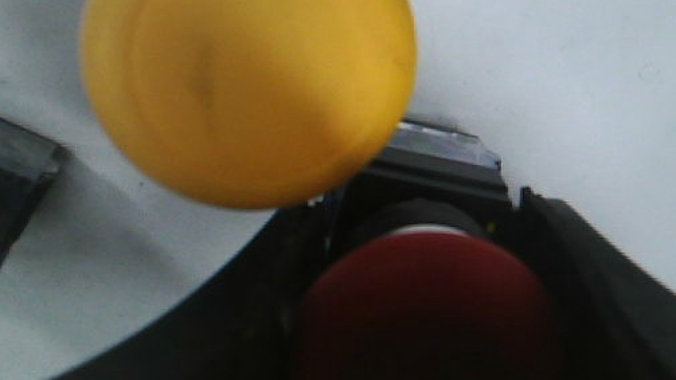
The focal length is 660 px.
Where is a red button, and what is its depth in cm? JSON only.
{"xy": [426, 339], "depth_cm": 8.9}
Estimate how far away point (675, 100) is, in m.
0.191
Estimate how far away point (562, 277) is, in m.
0.102
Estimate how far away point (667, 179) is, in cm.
19.6
